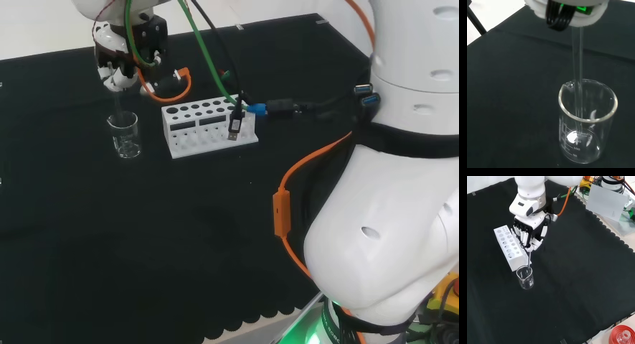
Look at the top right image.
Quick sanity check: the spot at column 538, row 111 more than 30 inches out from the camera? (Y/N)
N

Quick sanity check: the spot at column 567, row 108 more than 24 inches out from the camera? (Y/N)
N

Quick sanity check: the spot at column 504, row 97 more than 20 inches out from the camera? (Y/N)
N

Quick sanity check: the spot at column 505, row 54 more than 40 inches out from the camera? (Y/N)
N

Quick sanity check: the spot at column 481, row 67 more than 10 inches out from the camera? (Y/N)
Y

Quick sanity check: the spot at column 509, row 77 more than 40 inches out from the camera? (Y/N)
N

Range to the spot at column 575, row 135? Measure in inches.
Approximately 9.8 inches.

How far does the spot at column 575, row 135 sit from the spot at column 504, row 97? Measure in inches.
Around 7.1 inches.

